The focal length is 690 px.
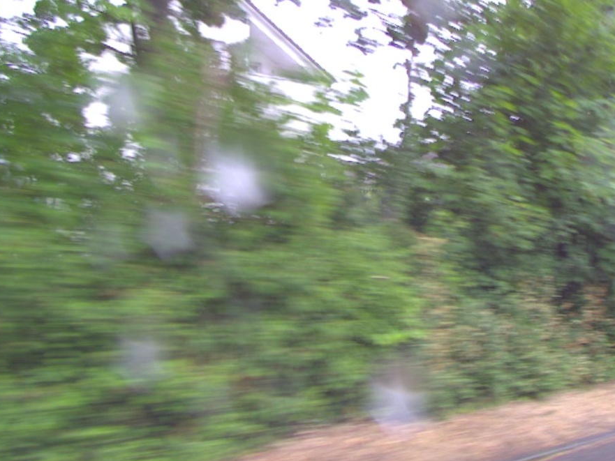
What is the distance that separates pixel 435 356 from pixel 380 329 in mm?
601

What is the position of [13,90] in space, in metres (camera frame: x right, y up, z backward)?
(-1.86, 0.85, -4.52)

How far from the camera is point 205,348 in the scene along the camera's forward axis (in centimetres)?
491

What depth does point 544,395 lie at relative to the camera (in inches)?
268

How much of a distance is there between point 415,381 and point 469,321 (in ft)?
3.23

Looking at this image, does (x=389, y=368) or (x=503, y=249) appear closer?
(x=389, y=368)

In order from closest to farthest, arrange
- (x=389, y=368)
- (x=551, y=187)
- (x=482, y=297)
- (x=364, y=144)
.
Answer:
(x=389, y=368), (x=482, y=297), (x=551, y=187), (x=364, y=144)

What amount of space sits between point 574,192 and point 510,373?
3170mm

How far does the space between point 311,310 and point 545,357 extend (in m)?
2.84

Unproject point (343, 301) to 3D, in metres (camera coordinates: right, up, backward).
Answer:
(0.29, -0.53, -5.32)

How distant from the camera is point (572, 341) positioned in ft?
24.2

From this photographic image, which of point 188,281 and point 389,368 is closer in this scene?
point 188,281

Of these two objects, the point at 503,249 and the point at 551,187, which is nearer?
the point at 503,249

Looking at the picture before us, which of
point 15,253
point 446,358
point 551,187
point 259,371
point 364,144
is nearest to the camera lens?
point 15,253

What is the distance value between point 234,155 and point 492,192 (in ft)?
10.8

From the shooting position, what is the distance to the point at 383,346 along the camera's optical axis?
5.53 metres

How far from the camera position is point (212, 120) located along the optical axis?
5.57 m

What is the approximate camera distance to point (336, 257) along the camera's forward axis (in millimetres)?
5515

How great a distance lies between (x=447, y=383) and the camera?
5.88 meters

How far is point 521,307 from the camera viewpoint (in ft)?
22.4

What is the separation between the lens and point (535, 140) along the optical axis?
877cm

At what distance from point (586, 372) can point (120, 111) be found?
5.76 metres

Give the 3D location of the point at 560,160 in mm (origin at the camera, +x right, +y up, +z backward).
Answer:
(2777, 725, -7608)
